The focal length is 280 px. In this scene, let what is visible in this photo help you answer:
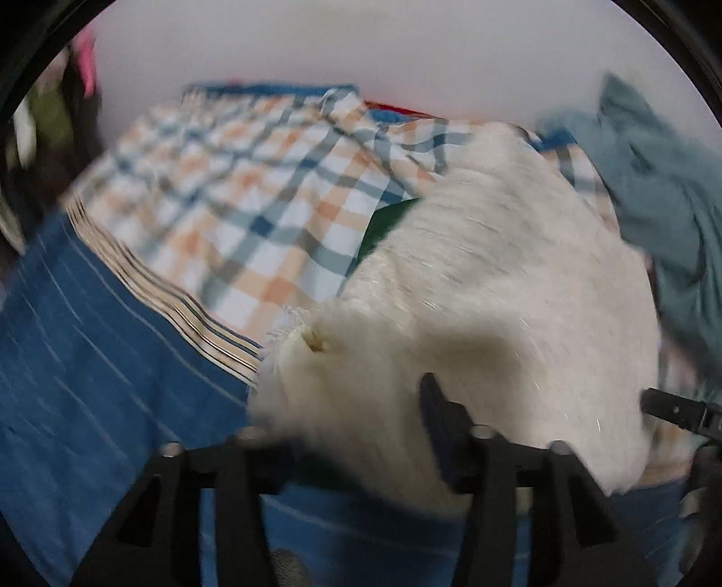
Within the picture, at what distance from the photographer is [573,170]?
37.5 cm

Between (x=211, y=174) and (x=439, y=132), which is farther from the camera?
(x=439, y=132)

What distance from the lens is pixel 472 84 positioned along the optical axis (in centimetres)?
48.1

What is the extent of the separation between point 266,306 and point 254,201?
165 millimetres

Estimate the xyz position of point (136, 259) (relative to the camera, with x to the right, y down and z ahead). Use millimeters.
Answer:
(-291, -63, 262)

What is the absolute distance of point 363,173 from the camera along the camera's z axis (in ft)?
1.260

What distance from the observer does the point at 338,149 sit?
0.409 metres

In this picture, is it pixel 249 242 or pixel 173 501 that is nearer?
pixel 173 501

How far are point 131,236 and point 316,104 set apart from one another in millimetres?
471

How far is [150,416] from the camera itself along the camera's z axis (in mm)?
192

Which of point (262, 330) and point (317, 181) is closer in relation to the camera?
point (262, 330)

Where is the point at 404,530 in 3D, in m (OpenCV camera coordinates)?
(0.035, 0.186, 0.175)

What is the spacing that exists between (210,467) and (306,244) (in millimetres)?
275

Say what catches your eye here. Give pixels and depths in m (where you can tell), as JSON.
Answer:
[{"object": "blue sheet", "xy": [90, 361]}, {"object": "cream-white fuzzy knit garment", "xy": [497, 289]}, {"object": "cloth", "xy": [235, 194], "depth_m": 0.332}, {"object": "teal garment", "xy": [654, 181]}]

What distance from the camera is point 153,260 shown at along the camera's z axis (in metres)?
0.267

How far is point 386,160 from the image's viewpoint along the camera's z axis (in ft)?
1.331

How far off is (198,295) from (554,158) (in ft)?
2.102

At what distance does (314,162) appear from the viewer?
0.385 meters
